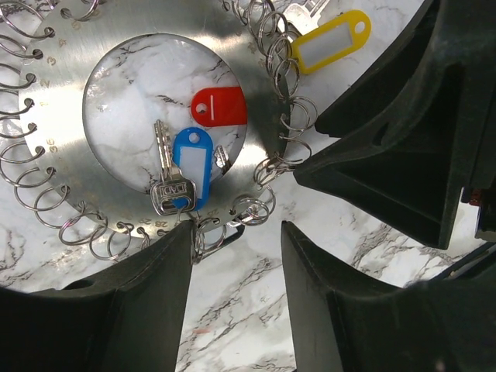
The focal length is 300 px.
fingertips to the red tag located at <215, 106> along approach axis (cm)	6.5
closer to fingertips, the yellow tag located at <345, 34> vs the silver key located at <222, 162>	silver key
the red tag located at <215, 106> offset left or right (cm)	1.3 to the left
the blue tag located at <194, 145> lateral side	left
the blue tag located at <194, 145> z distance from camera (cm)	17.4
